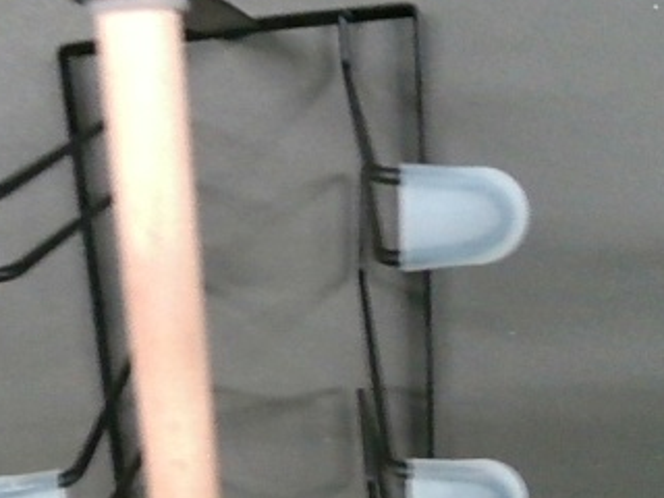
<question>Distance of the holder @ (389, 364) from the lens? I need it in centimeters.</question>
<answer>approx. 32.8 centimeters</answer>
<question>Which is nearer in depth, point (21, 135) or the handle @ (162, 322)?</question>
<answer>the handle @ (162, 322)</answer>
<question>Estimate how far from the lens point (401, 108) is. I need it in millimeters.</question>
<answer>approx. 309 millimeters</answer>
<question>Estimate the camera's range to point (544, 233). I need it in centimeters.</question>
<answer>approx. 31.9 centimeters</answer>
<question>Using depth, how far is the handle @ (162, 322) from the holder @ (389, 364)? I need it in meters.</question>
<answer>approx. 0.206 meters</answer>
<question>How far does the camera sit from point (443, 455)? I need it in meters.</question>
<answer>approx. 0.335 meters</answer>
